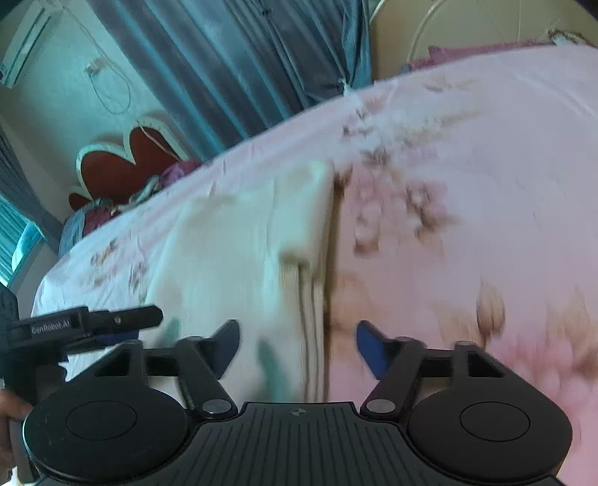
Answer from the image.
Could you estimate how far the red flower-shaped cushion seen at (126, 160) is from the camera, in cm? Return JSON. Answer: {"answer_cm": 163}
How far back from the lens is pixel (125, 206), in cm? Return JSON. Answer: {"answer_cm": 145}
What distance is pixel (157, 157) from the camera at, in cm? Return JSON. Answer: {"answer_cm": 162}
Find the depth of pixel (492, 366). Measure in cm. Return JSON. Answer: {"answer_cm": 6}
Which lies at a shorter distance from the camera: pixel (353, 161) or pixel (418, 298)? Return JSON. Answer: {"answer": "pixel (418, 298)"}
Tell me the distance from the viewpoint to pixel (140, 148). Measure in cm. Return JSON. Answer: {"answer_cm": 156}
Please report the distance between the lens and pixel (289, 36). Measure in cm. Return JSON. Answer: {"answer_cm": 107}
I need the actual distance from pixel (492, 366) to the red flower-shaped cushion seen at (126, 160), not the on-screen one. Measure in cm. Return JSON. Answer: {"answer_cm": 216}
